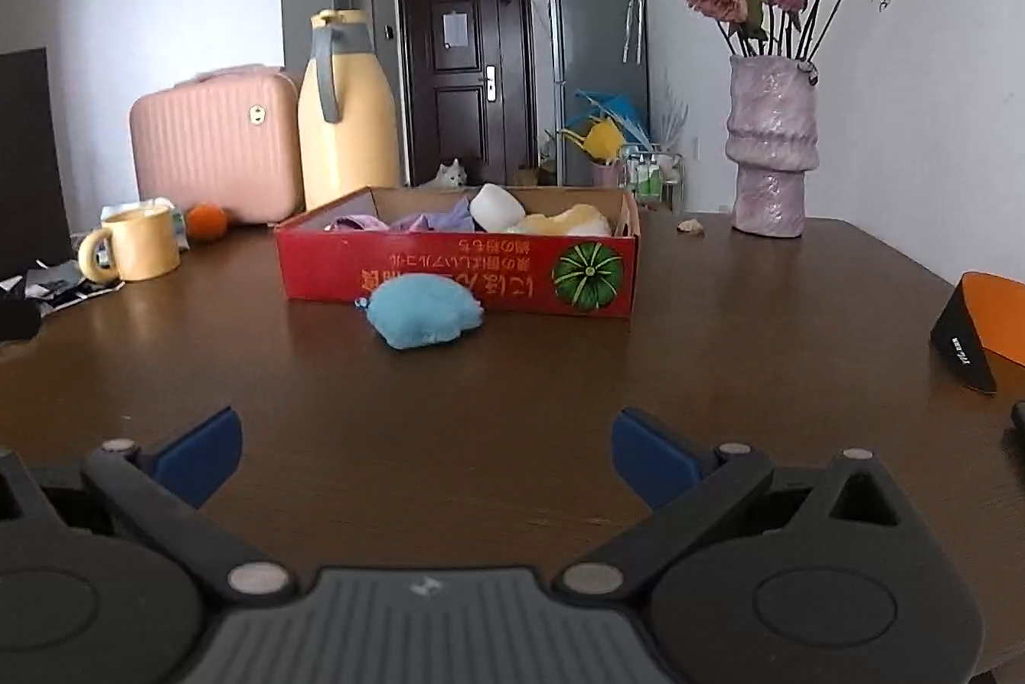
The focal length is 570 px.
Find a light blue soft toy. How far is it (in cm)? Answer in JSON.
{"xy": [424, 311], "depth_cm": 41.6}
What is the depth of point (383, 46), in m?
4.493
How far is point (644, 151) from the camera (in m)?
2.367
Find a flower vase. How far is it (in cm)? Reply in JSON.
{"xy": [772, 150], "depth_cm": 61.7}
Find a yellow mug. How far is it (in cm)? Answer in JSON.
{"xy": [137, 243], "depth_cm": 62.3}
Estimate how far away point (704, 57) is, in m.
1.699
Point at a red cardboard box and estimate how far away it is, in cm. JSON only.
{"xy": [458, 276], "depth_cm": 47.8}
